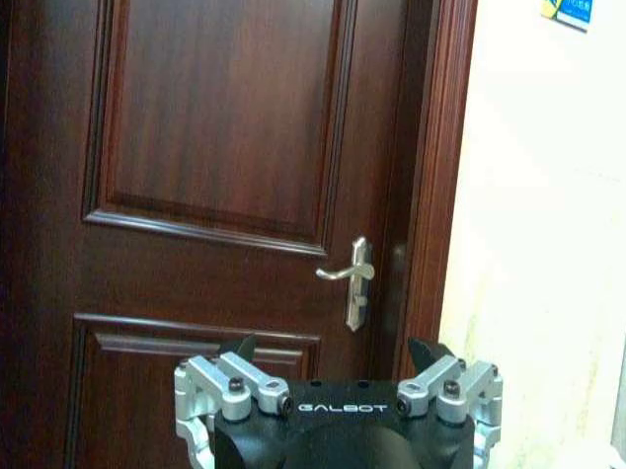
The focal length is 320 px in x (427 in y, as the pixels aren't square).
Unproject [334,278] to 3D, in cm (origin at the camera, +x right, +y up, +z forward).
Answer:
(4.1, -6.2, 59.7)

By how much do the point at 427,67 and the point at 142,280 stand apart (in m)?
0.587

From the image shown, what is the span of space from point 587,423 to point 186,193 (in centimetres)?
91.7

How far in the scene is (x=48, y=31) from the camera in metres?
0.527

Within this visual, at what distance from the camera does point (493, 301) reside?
622 millimetres

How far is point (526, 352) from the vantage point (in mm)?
645

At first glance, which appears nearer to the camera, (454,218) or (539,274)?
(454,218)

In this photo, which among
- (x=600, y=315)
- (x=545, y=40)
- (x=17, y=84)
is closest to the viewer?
(x=17, y=84)

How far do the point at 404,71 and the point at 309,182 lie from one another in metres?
0.255

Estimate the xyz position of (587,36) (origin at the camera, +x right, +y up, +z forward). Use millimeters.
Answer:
(559, 302, 643)

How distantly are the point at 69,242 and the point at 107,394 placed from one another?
0.211m

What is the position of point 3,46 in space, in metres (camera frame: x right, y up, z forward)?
(-0.477, 0.217, 0.504)

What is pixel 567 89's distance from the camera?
63.8cm

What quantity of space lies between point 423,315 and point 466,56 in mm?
351

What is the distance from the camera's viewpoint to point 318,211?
637 millimetres

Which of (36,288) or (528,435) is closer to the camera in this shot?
(36,288)

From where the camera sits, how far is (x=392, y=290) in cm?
61.2

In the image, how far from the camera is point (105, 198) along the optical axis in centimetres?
55.7

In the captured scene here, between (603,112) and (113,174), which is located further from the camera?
(603,112)

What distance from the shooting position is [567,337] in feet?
2.185

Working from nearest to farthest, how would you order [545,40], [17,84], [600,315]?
1. [17,84]
2. [545,40]
3. [600,315]

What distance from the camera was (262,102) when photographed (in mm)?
606

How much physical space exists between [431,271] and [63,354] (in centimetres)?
65.1
